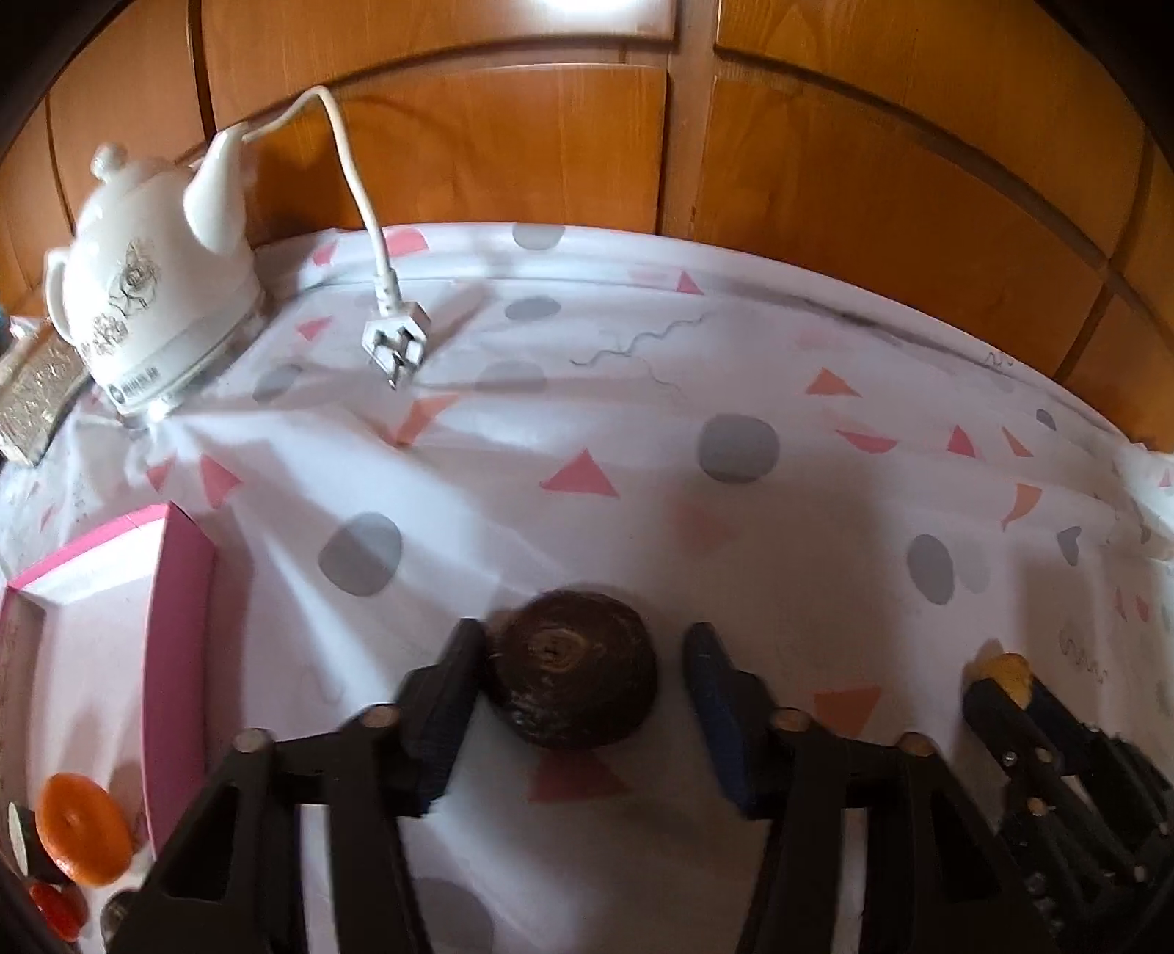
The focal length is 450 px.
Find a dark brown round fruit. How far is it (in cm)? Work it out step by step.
Pixel: (572, 664)
Opposite edges: (489, 669), (656, 669)
Size in pixels = 656 - 489 = 167 px
Actual size ~ 4.0 cm
Distance = focal length * actual size / size in pixels = 450 * 4.0 / 167 = 10.8 cm
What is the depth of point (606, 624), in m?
0.107
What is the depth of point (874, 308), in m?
0.235
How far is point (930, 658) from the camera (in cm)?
12.4
